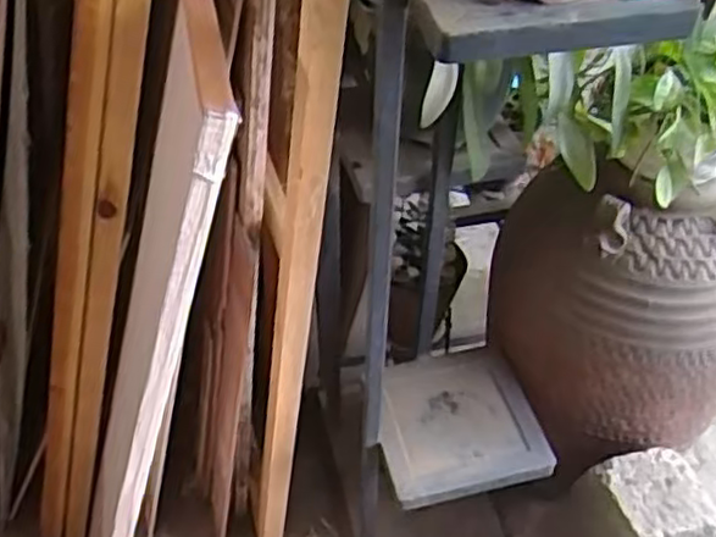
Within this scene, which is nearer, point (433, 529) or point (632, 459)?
point (632, 459)

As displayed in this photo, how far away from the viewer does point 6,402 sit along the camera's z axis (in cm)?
130.1

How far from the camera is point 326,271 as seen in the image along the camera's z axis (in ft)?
4.012

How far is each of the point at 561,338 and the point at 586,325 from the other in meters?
0.043

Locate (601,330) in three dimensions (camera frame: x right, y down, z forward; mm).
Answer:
(301, 76, 1014)

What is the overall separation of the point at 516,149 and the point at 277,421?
457 mm

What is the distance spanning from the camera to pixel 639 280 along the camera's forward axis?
0.975 m

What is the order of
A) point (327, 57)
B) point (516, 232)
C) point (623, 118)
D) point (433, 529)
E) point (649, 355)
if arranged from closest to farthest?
point (327, 57)
point (623, 118)
point (649, 355)
point (516, 232)
point (433, 529)

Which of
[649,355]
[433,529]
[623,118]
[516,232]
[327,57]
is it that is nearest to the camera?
[327,57]

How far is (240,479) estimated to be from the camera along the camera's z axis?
1.298 m

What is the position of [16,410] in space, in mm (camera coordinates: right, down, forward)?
(-507, 212, 1273)

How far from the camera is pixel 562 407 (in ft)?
3.565

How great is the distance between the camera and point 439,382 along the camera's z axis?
1123 millimetres

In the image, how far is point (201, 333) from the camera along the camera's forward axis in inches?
45.56

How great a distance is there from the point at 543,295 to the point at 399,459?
0.277m

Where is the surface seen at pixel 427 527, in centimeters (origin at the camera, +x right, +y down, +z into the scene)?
(11.2, 41.6, 133.5)

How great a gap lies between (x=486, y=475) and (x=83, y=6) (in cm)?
67.8

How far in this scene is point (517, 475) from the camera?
3.320 feet

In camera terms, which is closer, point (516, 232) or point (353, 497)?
point (516, 232)

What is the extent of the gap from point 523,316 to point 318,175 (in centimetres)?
44.0

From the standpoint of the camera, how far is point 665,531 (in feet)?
3.254

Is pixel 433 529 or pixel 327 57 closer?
pixel 327 57

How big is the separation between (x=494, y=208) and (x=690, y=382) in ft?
1.350
